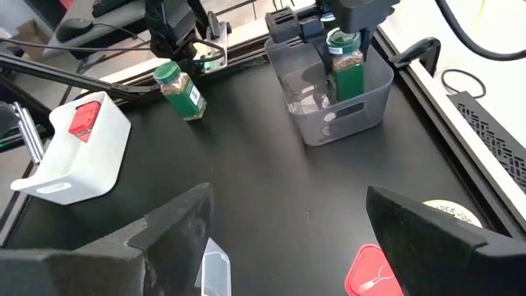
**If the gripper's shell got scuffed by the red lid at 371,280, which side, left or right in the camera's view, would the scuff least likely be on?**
left

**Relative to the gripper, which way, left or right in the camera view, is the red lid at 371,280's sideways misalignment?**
right

